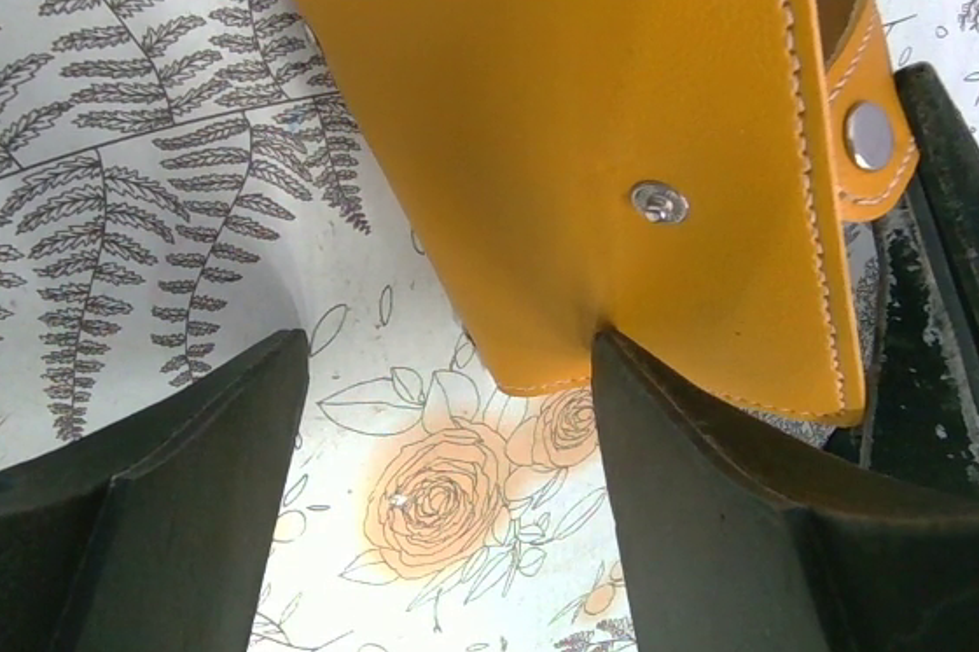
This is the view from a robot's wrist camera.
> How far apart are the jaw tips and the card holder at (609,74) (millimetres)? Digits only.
67
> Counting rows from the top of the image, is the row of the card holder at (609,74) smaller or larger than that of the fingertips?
smaller
